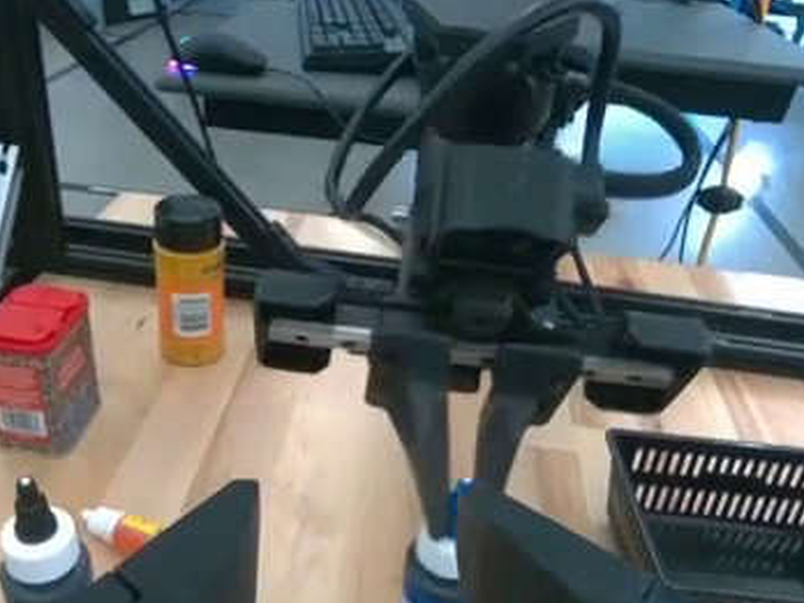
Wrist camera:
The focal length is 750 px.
Which side of the frame, right or left, is free of the bottle located at [45, 571]? Right
If only the right half of the picture were blacked out, would the red box located at [35, 340] be mostly blacked out too? No
